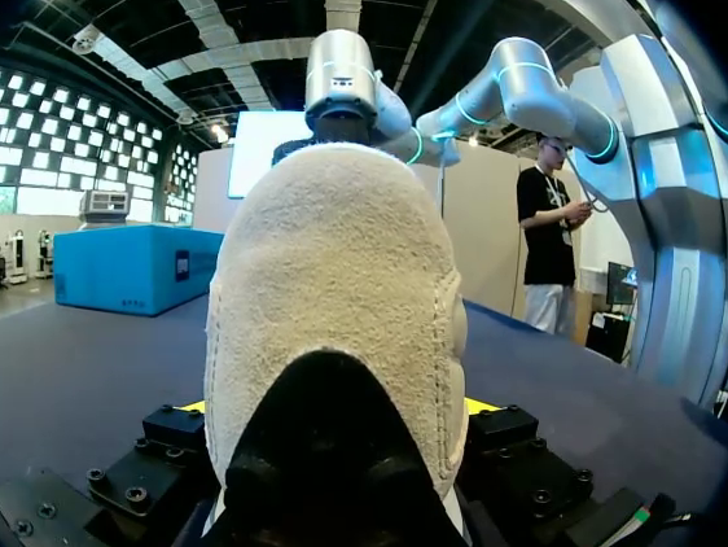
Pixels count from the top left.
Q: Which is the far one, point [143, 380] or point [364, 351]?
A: Point [143, 380]
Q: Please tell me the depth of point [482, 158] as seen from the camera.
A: 2143mm
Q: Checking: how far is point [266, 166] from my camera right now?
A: 1600mm
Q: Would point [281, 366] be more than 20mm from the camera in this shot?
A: Yes
